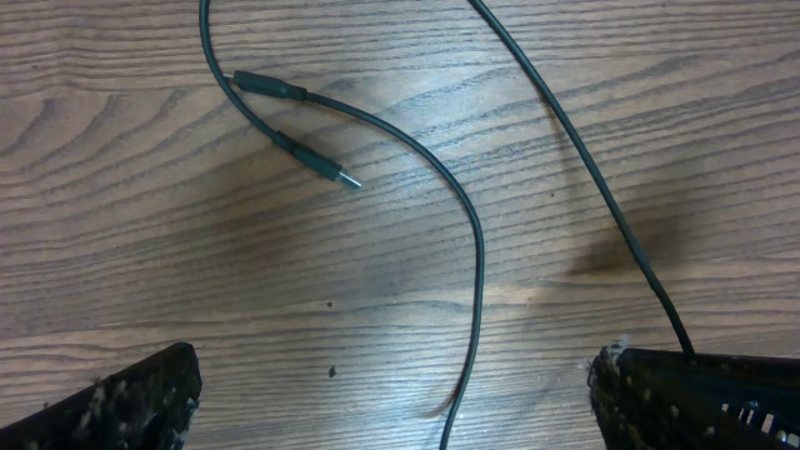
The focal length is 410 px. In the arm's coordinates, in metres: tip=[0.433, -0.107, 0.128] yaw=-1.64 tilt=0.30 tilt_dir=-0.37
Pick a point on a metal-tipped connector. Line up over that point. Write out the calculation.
Metal-tipped connector: pixel (345, 179)
Where the gripper would land: (377, 246)
Error right in the picture ≈ -0.018 m
Error up in the picture ≈ 0.037 m
Picture right, in the arm's axes = (cos(yaw), sin(yaw)) = (cos(-1.64), sin(-1.64)) = (-0.069, -0.998)
Picture up, in the arm's axes = (-sin(yaw), cos(yaw)) = (0.998, -0.069)
Move = error right × picture right + error up × picture up = -0.018 × (-0.069, -0.998) + 0.037 × (0.998, -0.069) = (0.038, 0.015) m
Target = tip + move = (0.433, -0.107) + (0.038, 0.015) = (0.471, -0.092) m
Length of the move = √(0.038² + 0.015²) = 0.041 m
Lined up already (within 0.02 m)? 0.041 ≥ 0.02, so no
